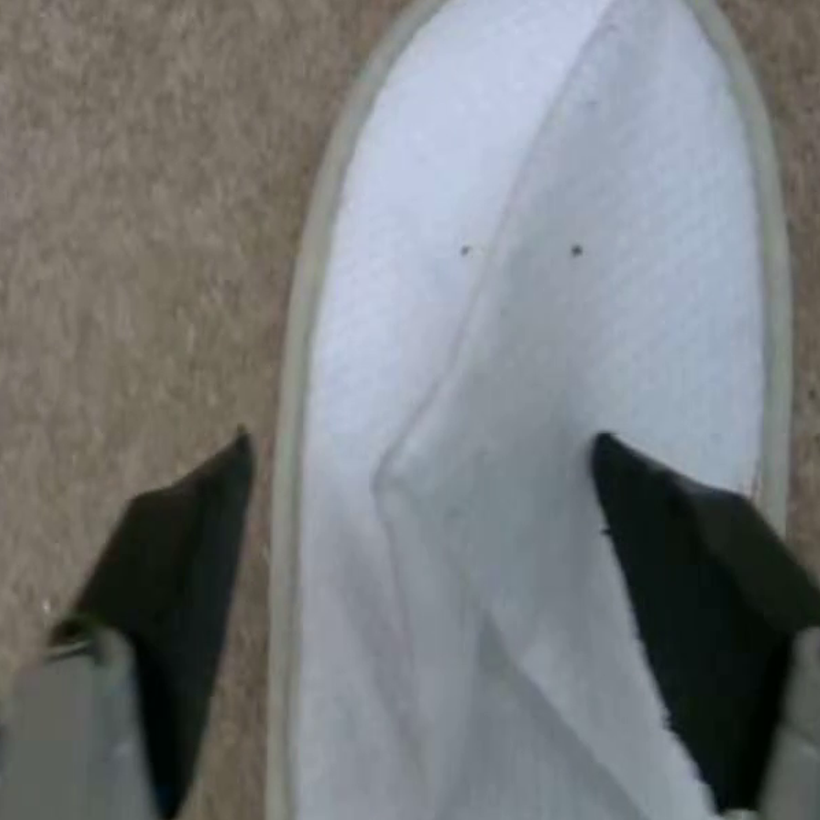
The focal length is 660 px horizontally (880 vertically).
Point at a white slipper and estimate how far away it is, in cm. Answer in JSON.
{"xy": [444, 540], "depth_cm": 12.8}
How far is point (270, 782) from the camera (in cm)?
14.0
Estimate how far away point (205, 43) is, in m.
0.18
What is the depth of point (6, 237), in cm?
16.9
